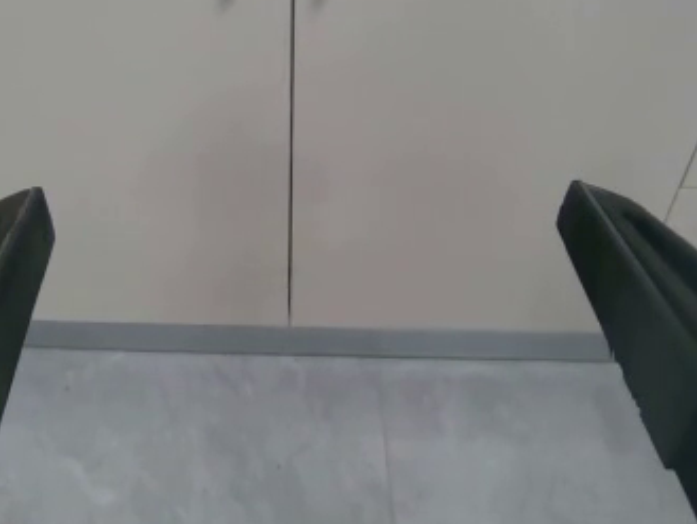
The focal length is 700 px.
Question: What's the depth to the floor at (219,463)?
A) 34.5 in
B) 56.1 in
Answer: A)

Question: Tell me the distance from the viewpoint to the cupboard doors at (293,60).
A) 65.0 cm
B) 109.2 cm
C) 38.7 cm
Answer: A)

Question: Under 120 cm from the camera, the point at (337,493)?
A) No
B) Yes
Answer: B)

